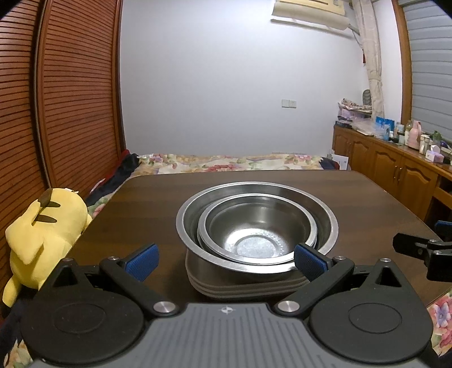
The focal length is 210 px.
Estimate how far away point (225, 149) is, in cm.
232.0
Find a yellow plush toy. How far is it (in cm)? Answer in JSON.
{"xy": [49, 214], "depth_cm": 52.6}
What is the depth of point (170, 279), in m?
0.239
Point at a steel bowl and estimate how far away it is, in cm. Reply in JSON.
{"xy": [248, 228], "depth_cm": 27.6}
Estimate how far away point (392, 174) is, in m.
1.281
